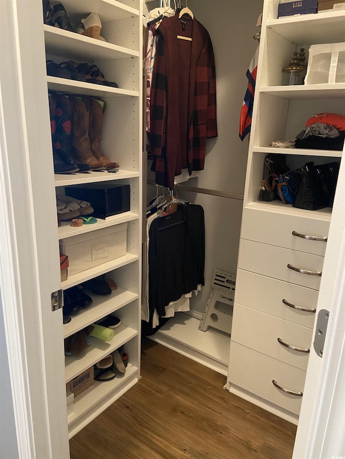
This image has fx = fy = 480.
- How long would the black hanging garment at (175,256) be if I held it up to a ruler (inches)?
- The estimate for the length of the black hanging garment at (175,256) is 30.9 in.
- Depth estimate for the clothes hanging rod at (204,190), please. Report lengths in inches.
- The camera is separated from the clothes hanging rod at (204,190) by 104.1 in.
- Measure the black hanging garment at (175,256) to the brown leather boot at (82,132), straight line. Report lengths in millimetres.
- The distance separating the black hanging garment at (175,256) and the brown leather boot at (82,132) is roughly 921 mm.
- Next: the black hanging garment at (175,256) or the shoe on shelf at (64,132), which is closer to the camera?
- For the black hanging garment at (175,256) versus the shoe on shelf at (64,132), closer to the camera is the shoe on shelf.
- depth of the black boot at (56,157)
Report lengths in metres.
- The black boot at (56,157) lies at roughly 2.142 m from the camera.
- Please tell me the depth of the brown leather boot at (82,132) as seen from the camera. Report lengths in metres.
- From the viewpoint of this photo, the brown leather boot at (82,132) is 2.201 m away.
